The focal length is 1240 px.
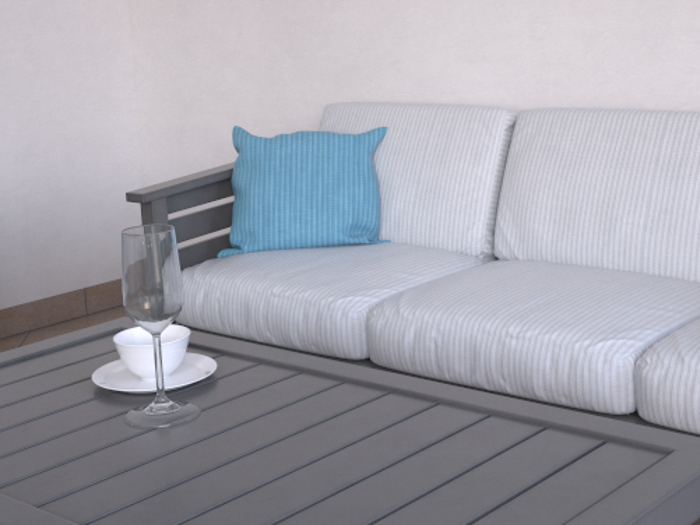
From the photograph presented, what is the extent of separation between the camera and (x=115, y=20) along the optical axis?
4.32 meters

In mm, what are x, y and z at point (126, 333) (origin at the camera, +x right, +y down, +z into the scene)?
(-371, 116, 2075)

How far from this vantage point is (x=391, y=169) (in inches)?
132

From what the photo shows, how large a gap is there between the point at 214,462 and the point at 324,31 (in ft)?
7.56

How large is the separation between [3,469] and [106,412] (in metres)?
0.23

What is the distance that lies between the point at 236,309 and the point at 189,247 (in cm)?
37

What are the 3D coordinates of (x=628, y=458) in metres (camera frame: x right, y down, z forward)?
(0.36, 0.25, 1.62)

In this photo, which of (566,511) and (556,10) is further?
(556,10)

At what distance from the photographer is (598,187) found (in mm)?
2920

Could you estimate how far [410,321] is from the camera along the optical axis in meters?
2.69

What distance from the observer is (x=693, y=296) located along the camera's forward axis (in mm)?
2653

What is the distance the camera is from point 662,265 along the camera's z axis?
280cm

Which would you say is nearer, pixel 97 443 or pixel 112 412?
pixel 97 443

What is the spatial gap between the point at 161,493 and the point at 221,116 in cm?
269

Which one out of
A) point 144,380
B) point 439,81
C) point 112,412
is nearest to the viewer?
point 112,412

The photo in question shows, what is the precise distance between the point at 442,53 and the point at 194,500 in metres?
2.17

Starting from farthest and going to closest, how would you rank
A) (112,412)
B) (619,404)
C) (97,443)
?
(619,404), (112,412), (97,443)

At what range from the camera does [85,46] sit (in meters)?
4.24

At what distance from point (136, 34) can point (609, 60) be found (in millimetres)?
1897

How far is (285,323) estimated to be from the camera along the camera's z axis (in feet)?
9.62

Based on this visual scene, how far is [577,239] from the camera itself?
2.94 meters

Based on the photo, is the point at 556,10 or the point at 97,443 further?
the point at 556,10

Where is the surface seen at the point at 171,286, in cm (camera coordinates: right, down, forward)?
(-26, 3, 181)
